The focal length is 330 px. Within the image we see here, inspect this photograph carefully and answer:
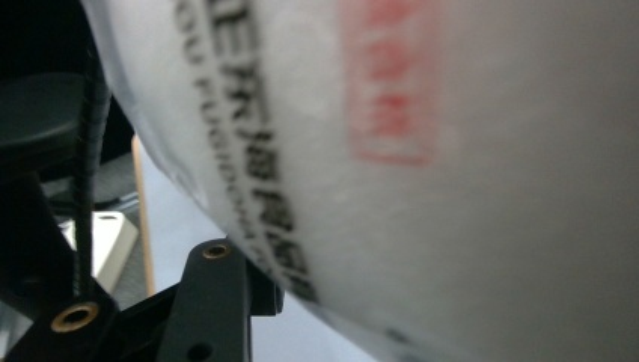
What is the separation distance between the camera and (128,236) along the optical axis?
1.052 meters

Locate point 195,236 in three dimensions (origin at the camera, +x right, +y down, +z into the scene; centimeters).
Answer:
(-8.3, 3.6, 22.0)

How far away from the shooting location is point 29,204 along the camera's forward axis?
21.0cm

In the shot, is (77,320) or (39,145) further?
(39,145)

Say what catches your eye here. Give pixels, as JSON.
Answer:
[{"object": "bag", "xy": [454, 151]}]

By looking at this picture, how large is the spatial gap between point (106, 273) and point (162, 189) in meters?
0.894

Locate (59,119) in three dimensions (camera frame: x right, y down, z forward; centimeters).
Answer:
(-14.2, -3.4, 17.8)

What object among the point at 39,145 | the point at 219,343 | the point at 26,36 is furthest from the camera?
the point at 26,36

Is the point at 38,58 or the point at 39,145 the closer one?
the point at 39,145

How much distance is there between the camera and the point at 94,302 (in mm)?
69

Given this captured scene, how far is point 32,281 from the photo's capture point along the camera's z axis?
0.250 m

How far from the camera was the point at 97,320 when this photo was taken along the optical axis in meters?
0.066

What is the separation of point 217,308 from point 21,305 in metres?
0.296

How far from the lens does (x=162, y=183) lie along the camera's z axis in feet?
0.847

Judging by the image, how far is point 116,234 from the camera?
0.994m

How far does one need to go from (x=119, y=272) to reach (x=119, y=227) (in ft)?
0.459

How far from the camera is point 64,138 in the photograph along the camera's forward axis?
6.92 inches

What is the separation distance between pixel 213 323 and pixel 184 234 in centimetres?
17.5
